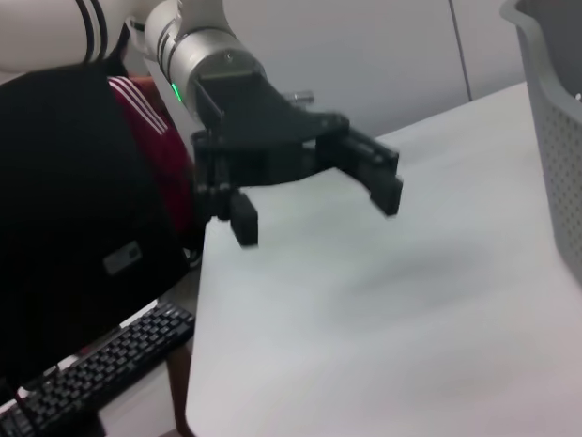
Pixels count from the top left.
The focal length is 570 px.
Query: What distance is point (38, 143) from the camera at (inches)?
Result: 25.3
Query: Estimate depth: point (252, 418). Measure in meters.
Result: 0.404
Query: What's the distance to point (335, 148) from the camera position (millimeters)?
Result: 393
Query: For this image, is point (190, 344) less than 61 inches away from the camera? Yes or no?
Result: Yes
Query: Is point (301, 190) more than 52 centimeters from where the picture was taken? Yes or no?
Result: Yes
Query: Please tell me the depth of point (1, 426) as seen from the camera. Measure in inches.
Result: 30.6
